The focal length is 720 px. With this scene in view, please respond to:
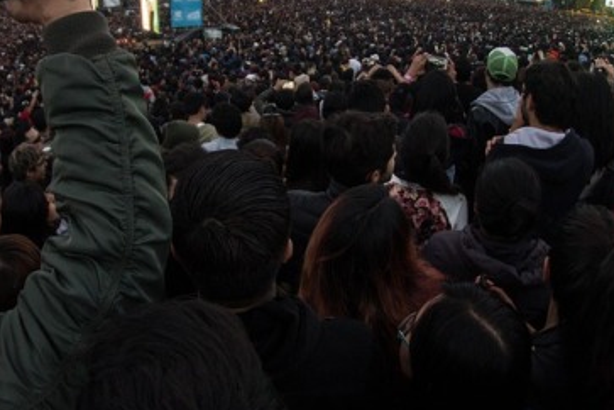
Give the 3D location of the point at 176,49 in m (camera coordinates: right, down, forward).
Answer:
(-4.97, -5.91, 27.30)

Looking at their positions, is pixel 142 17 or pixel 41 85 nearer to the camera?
pixel 41 85

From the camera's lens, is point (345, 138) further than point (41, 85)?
Yes

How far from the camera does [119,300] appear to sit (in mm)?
1340

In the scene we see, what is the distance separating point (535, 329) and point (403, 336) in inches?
34.6

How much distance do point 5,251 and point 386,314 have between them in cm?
125

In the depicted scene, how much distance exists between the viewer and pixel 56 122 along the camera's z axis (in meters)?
1.31

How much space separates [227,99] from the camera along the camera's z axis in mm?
8440

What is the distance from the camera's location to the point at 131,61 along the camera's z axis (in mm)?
1336

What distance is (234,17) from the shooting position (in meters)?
39.6

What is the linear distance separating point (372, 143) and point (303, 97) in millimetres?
4114

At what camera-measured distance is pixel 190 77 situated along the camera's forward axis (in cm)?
1616

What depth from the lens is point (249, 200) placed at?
176cm

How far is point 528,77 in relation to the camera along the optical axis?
133 inches

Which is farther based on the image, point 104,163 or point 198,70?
point 198,70

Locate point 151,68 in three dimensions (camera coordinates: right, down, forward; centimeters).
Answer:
(-477, -418, 2196)

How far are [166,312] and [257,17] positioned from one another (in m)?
39.1

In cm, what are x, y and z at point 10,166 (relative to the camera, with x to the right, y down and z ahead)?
(-201, -26, 488)

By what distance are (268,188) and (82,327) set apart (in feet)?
2.10

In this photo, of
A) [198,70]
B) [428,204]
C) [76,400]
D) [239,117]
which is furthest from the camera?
[198,70]

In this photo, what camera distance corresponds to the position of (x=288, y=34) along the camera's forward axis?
108 ft

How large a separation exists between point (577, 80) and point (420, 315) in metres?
2.27

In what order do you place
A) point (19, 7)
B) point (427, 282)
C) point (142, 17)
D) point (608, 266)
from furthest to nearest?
point (142, 17) → point (427, 282) → point (608, 266) → point (19, 7)
